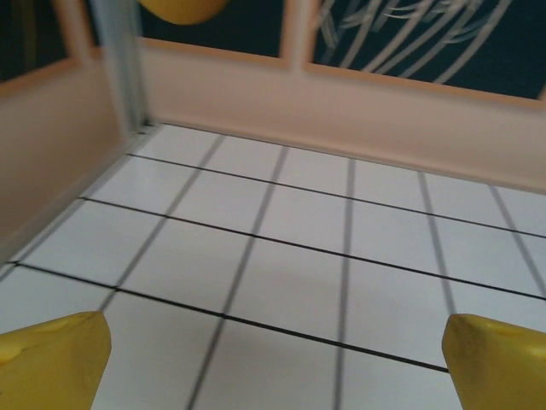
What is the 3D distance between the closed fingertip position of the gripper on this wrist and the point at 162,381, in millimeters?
191

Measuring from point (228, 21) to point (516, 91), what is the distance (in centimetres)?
39.9

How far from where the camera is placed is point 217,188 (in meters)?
0.420

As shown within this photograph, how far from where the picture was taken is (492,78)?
43.7cm

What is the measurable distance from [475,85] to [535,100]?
0.079 metres

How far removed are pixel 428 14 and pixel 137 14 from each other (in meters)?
0.398

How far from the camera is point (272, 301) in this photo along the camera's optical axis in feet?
0.986

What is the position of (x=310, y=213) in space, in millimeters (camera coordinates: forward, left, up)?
(398, -46, -7)

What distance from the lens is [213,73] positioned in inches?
20.36

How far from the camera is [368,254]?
355 mm

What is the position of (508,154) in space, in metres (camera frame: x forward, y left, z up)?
(0.489, -0.346, 0.077)

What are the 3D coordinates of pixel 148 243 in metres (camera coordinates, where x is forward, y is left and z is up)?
(0.341, 0.125, -0.036)

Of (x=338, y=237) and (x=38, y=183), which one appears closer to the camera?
(x=338, y=237)

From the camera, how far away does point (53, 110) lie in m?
0.412

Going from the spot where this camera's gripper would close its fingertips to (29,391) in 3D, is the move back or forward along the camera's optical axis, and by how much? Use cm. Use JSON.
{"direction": "back", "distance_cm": 2.8}

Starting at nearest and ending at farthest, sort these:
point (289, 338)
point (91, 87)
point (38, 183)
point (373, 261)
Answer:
point (289, 338) < point (373, 261) < point (38, 183) < point (91, 87)

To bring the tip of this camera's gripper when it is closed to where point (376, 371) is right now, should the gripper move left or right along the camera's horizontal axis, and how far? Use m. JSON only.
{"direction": "right", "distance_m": 0.080}

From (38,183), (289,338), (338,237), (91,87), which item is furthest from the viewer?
(91,87)

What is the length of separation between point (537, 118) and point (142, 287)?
0.536 m

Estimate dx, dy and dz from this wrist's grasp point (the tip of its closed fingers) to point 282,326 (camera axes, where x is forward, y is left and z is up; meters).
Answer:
(0.188, -0.008, -0.066)

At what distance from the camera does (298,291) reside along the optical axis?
311 millimetres

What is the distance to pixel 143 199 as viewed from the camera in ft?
1.286

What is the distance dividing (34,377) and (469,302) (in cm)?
34.8

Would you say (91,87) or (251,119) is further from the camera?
(251,119)

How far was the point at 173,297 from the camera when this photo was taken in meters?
0.295

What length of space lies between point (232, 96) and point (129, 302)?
35.9 centimetres
